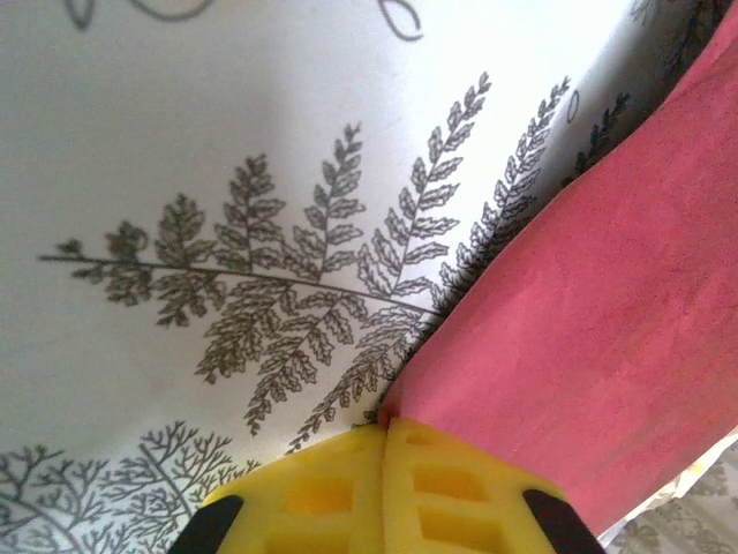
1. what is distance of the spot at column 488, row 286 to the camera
Approximately 0.082 m
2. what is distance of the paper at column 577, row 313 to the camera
Approximately 0.095 m
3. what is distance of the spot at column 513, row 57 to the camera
Approximately 0.061 m
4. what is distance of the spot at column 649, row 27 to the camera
Approximately 0.075 m
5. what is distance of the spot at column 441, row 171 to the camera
Approximately 0.064 m
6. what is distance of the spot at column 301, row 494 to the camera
Approximately 0.071 m
